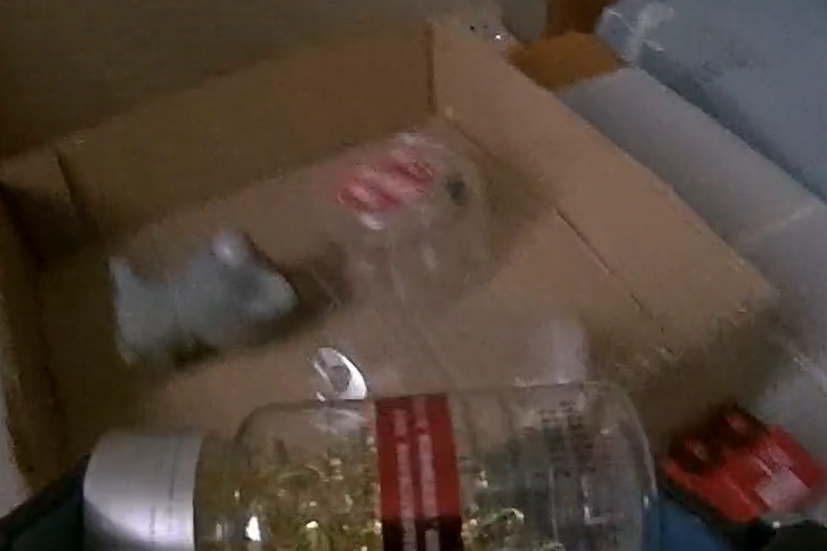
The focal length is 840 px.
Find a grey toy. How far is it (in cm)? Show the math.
Location: (228, 292)
Edge pixels: (191, 257), (215, 351)
Apparent size = sqrt((215 - 191)**2 + (351 - 257)**2) = 97 px
Real size ~ 3.9 cm
Depth = focal length * real size / apparent size = 840 * 3.9 / 97 = 33.8 cm
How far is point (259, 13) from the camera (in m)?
0.884
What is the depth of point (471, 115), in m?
0.433
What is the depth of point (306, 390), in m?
0.327
